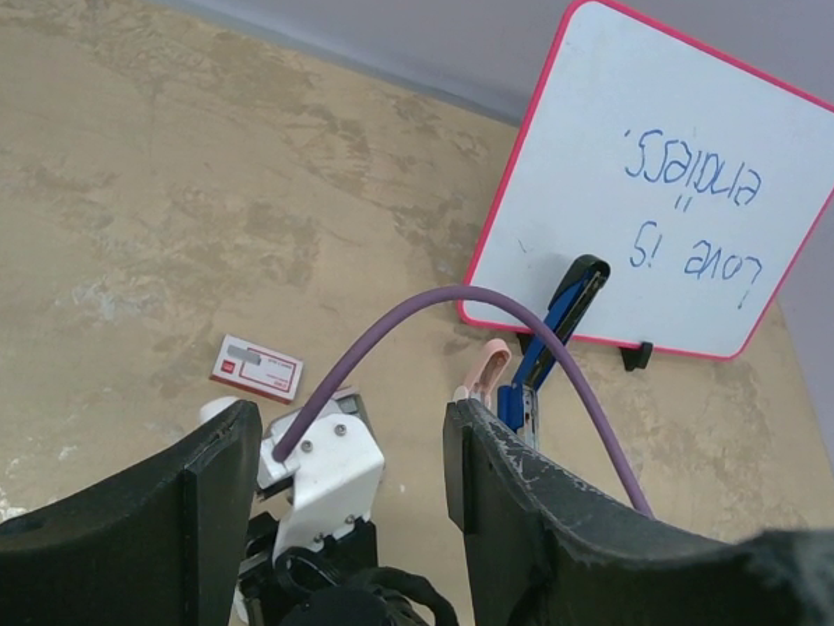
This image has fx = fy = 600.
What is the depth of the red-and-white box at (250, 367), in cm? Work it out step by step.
Physical size ≈ 6.7 cm
Edges: (218, 356), (298, 383)
Apparent size = √((298 − 218)² + (383 − 356)²) = 84 px
Distance = focal length × physical size ÷ apparent size = 600 × 6.7 ÷ 84 = 47.9 cm
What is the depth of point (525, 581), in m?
0.078
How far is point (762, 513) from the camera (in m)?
0.688
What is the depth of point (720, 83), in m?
0.546
